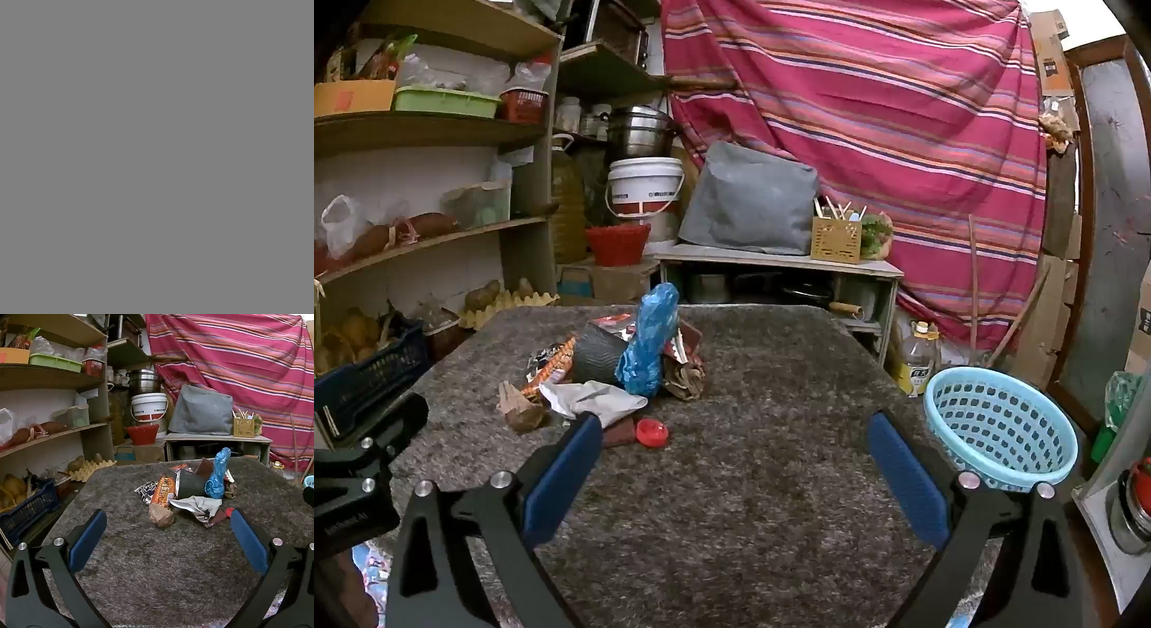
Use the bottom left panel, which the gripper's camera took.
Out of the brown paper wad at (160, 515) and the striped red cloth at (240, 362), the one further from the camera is the striped red cloth.
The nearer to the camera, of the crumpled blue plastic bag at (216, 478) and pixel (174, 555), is pixel (174, 555).
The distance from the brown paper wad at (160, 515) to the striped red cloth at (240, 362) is 1426 mm.
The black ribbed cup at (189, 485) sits 352 mm from the camera.
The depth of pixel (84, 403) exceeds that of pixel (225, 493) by 484 mm.
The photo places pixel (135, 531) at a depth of 287 mm.
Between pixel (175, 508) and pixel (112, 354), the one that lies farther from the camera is pixel (112, 354).
